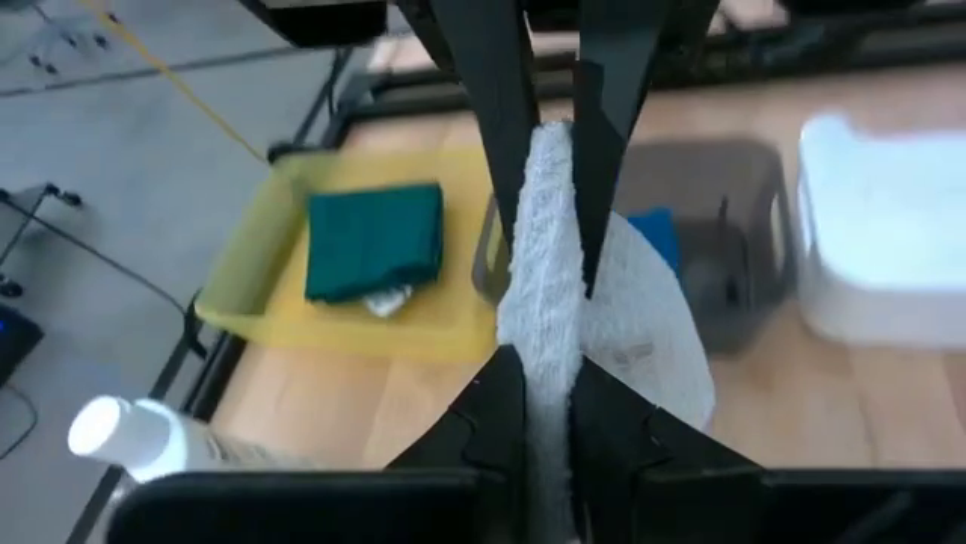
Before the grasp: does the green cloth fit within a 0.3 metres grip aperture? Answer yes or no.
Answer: yes
